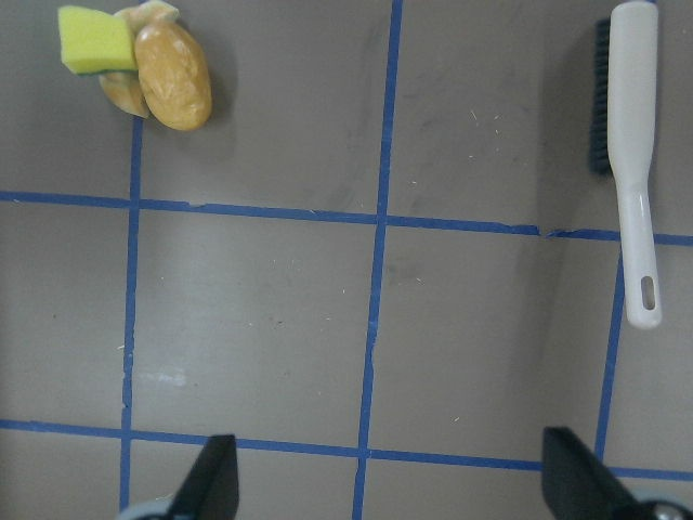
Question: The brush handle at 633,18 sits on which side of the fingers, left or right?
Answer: right

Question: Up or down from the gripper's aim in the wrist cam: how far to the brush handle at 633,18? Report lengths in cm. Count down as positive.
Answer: -23.5

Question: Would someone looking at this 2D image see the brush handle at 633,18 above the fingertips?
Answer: yes

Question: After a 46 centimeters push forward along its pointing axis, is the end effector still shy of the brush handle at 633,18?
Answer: no

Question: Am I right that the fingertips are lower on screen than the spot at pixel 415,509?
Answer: no

